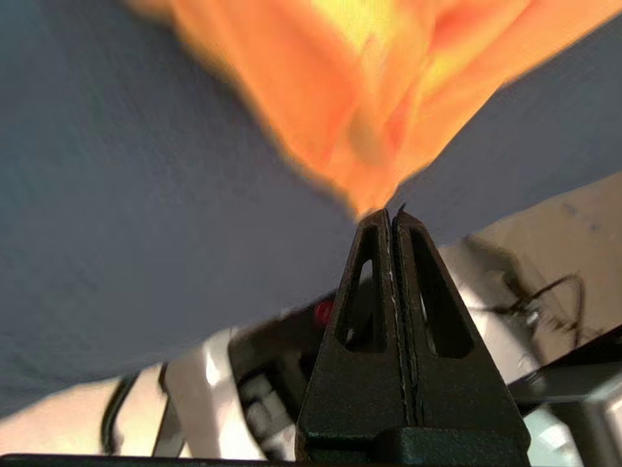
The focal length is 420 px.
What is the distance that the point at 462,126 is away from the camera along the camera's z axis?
210 mm

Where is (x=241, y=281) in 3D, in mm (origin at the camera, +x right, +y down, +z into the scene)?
(-31, 22, 195)

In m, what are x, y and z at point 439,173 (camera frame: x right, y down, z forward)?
(0.067, -0.031, 0.215)

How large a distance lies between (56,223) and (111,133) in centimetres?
3.9

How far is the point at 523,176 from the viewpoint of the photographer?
23.2cm

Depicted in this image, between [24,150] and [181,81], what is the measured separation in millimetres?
60

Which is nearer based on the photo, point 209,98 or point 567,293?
point 209,98

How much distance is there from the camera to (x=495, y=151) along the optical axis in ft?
0.722

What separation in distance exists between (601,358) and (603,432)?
54mm

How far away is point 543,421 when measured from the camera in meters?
0.288

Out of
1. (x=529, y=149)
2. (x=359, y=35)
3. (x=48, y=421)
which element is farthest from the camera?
(x=48, y=421)

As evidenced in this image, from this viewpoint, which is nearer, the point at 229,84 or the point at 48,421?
the point at 229,84

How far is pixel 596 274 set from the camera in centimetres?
86.8

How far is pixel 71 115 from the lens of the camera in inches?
6.31

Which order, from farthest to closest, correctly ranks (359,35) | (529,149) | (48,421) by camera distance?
1. (48,421)
2. (529,149)
3. (359,35)

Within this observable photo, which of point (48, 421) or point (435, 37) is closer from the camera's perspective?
point (435, 37)

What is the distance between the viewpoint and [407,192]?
21.4 cm

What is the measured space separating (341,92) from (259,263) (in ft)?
0.273

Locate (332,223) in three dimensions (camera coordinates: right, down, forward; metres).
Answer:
(0.010, -0.005, 0.207)

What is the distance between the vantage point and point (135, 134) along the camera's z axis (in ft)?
0.547

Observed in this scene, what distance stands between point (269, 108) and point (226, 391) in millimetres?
485

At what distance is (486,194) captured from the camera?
0.757 feet

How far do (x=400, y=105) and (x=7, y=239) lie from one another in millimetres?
158
